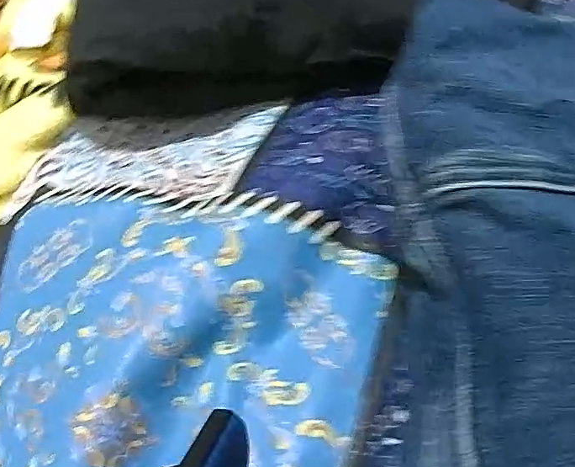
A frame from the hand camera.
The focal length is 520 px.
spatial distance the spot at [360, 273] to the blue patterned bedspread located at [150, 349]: 9.0 centimeters
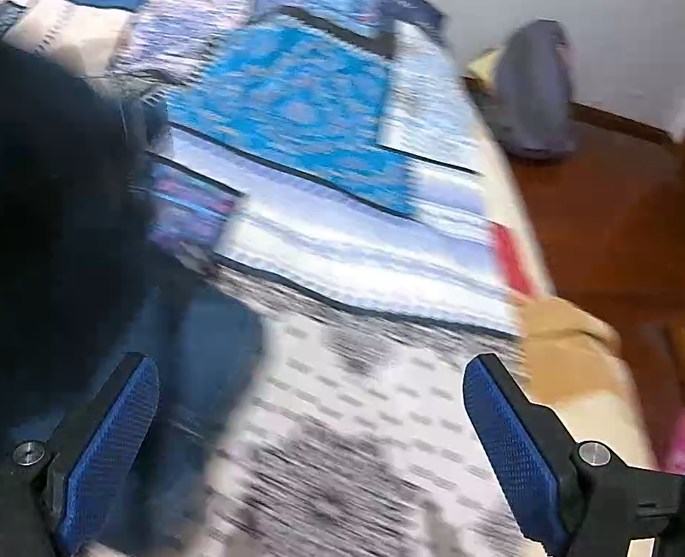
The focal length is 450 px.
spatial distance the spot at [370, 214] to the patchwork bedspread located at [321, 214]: 4.6 centimeters
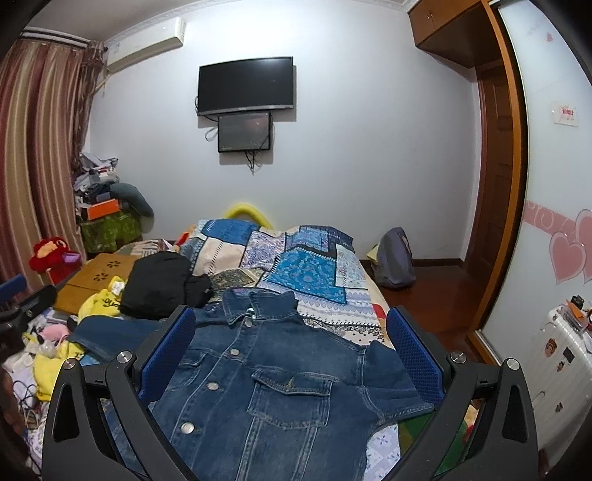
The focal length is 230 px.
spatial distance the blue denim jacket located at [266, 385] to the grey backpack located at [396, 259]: 150.4 centimeters
